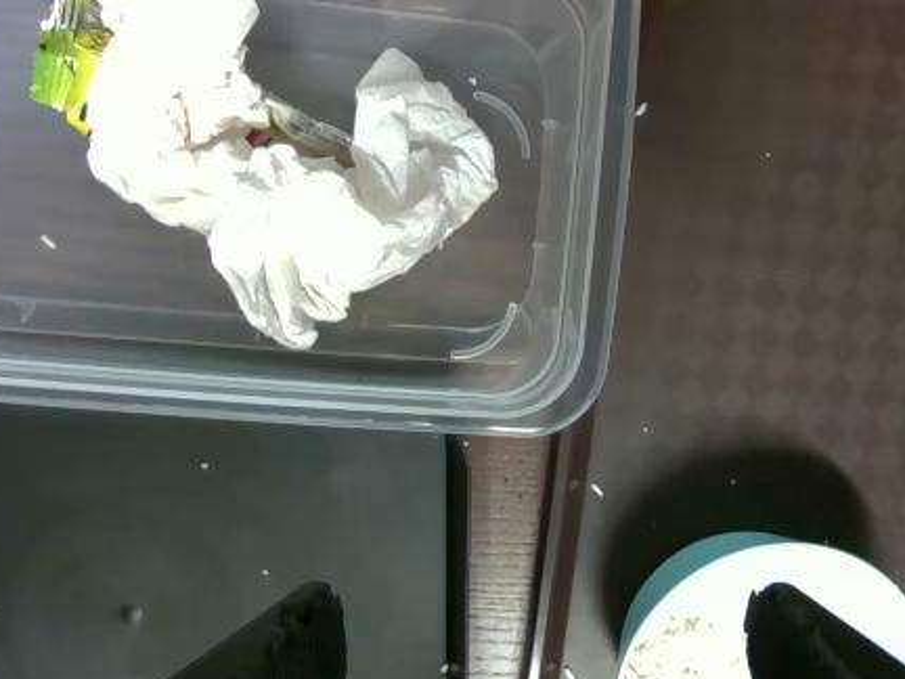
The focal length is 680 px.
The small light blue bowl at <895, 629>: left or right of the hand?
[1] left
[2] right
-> [2] right
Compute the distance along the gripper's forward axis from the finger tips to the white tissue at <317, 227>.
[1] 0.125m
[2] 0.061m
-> [1] 0.125m
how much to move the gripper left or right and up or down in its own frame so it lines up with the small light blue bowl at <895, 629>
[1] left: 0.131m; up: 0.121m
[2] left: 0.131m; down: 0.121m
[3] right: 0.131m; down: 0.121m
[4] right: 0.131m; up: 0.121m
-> [3] right: 0.131m; down: 0.121m
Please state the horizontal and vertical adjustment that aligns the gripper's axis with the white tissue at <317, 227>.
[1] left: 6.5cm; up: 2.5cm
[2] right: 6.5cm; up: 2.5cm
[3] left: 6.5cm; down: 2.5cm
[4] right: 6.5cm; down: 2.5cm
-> [1] left: 6.5cm; up: 2.5cm
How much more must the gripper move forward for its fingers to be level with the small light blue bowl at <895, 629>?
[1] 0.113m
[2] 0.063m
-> [1] 0.113m
